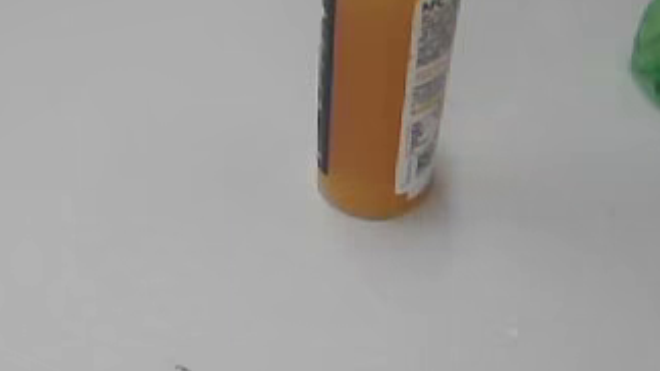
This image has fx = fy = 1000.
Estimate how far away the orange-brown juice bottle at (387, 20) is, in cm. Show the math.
Physical span ≈ 4.8 cm
Opposite edges: (322, 16), (454, 25)
Span in the image = √((454 − 322)² + (25 − 16)²) = 132 px
Distance from the camera = focal length × physical span / span in the image = 1000 × 4.8 / 132 = 36.4 cm
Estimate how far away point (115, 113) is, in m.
0.510
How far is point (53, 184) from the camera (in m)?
0.481
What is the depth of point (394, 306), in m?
0.421
